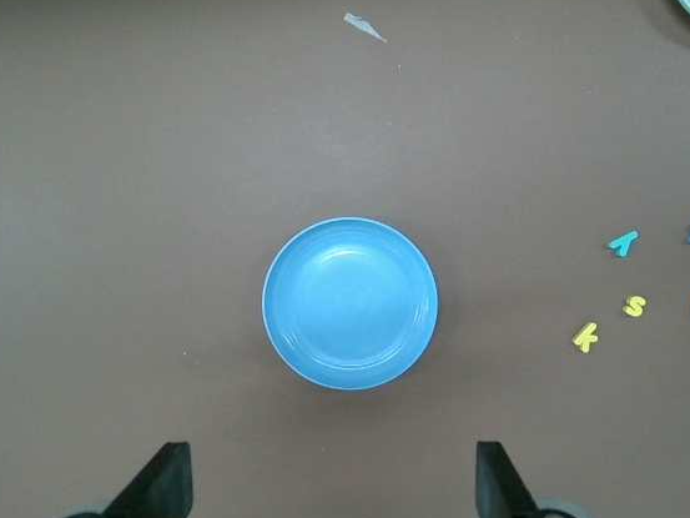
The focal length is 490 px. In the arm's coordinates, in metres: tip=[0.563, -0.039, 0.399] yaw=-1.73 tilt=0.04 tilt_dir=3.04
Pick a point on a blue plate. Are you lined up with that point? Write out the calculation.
Blue plate: at (349, 303)
Spot straight below the gripper: (356, 279)
Gap right in the image ≈ -0.008 m
Gap up in the image ≈ -0.028 m
Image right, in the arm's axes = (cos(yaw), sin(yaw)) = (cos(-1.73), sin(-1.73)) = (-0.159, -0.987)
Image up, in the arm's axes = (-sin(yaw), cos(yaw)) = (0.987, -0.159)
Move = gap right * image right + gap up * image up = -0.008 * (-0.159, -0.987) + (-0.028) * (0.987, -0.159) = (-0.026, 0.012) m
Goal = tip + move = (0.563, -0.039) + (-0.026, 0.012) = (0.537, -0.027) m
Length of the move = sqrt((-0.026)^2 + 0.012^2) = 0.029 m
Lined up (within 0.02 m)? 0.029 >= 0.02, so no
